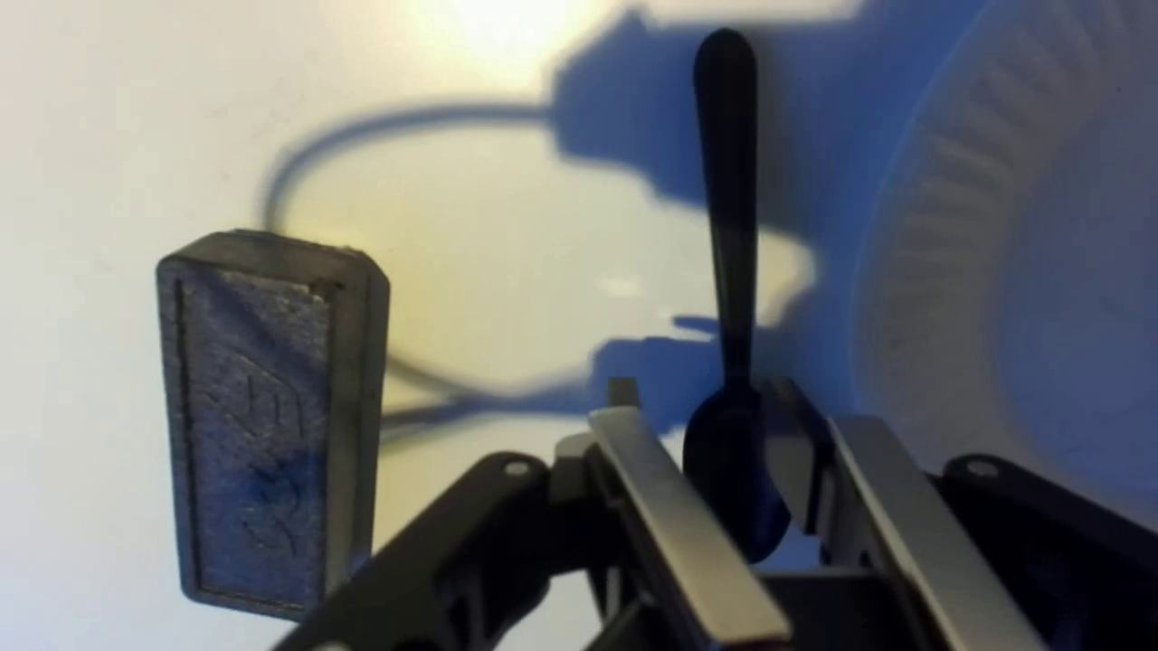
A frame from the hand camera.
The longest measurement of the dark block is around 4.9 inches.
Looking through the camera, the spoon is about 6.8 inches away.
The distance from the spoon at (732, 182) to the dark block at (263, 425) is 5.8 inches.
